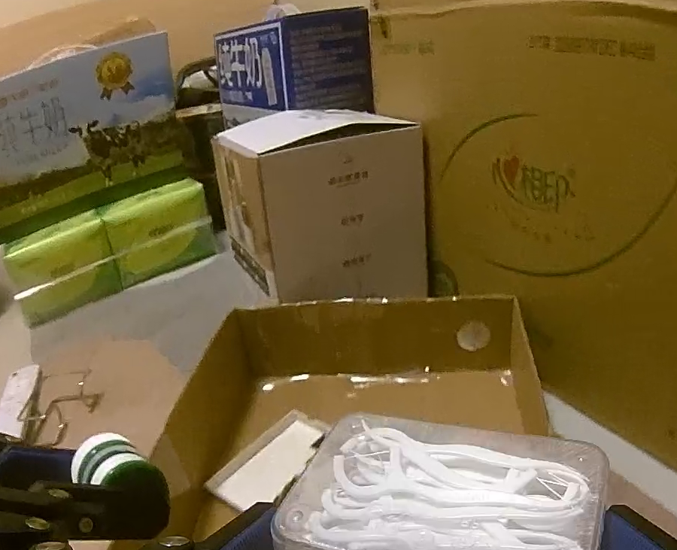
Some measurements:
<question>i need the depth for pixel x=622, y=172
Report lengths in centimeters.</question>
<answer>about 27.9 centimeters</answer>
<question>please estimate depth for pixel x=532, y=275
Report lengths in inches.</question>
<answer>about 14.5 inches</answer>
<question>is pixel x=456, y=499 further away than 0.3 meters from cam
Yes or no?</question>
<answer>no</answer>
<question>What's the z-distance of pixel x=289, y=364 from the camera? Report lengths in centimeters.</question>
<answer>about 43.6 centimeters</answer>
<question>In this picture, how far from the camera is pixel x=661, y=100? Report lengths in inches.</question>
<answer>about 9.6 inches</answer>
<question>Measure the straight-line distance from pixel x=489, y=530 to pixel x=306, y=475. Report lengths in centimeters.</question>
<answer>about 5.1 centimeters</answer>
